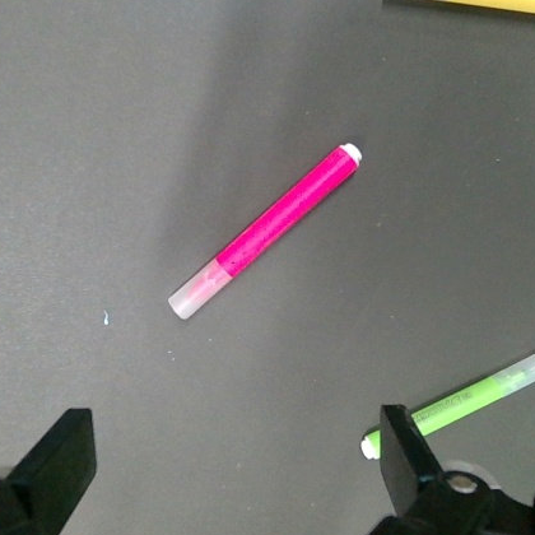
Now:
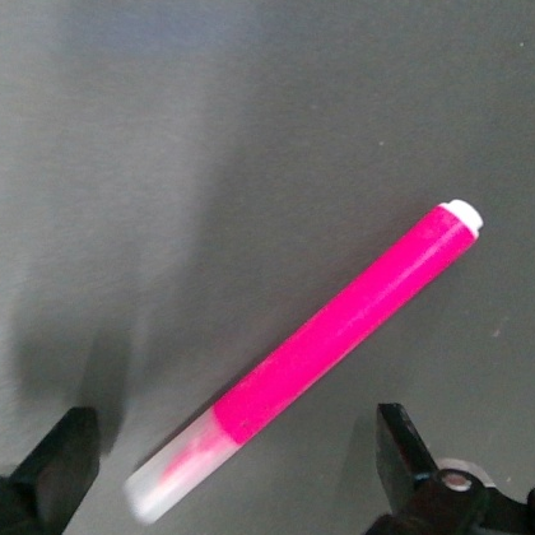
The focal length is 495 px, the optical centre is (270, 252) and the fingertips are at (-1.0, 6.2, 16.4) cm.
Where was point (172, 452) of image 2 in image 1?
[193, 282]
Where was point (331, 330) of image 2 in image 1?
[275, 218]
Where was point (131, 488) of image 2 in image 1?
[171, 301]
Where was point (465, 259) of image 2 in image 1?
[355, 180]
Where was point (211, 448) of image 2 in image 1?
[215, 278]
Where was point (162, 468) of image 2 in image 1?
[188, 290]
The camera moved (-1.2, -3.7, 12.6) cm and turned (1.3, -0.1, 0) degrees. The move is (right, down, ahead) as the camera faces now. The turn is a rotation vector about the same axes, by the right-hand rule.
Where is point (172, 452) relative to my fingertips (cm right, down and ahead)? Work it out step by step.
Same point in image 1: (193, 282)
Lens distortion: small
Corrected for the turn = (193, 282) rotated by (-1.3, 0.1, 0) degrees = (194, 293)
Shift in y = 293 - 452 = -159 px
Pixels from centre = 293 - 252 = 41 px
Depth = (focal length * move down - pixels from centre * move ahead) / shift = (495 * (-3.7) - 41 * 12.6) / (-159) = (-1831.5 - 516.6) / (-159) = -2348.1 / (-159) = 14.8 cm
Right of the camera = (x - centre x) * depth / focal length = (172 - 270) * 14.8 / 495 = -2.9 cm
Down from the camera = (y - centre y) * depth / focal length = (452 - 252) * 14.8 / 495 = 6.0 cm
From the fingertips = (right, down, depth) - fingertips = (-2.9, 6.0, 14.8) - (-1.0, 6.2, 16.4) = (-1.9, -0.2, -1.6) cm
Would the fingertips close on that exact spot? yes
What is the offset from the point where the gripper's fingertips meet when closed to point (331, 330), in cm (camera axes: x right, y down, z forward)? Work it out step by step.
Same point in image 1: (275, 218)
Lens distortion: small
Corrected for the turn = (275, 218) rotated by (-1.3, 0.1, 0) degrees = (276, 229)
Shift in y = 229 - 330 = -101 px
Pixels from centre = 229 - 252 = -23 px
Depth = (focal length * move down - pixels from centre * move ahead) / shift = (495 * (-3.7) - (-23) * 12.6) / (-101) = (-1831.5 - (-289.8)) / (-101) = -1541.7 / (-101) = 15.3 cm
Right of the camera = (x - centre x) * depth / focal length = (331 - 270) * 15.3 / 495 = 1.9 cm
Down from the camera = (y - centre y) * depth / focal length = (330 - 252) * 15.3 / 495 = 2.4 cm
From the fingertips = (right, down, depth) - fingertips = (1.9, 2.4, 15.3) - (-1.0, 6.2, 16.4) = (2.9, -3.8, -1.1) cm
Would the fingertips close on that exact spot? no
